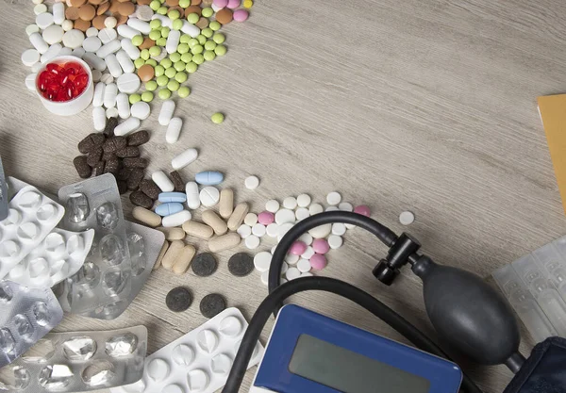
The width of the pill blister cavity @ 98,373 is 1.5 centimeters.
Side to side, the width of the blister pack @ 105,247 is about 4.0 centimeters.
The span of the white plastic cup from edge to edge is 3.9 centimeters.
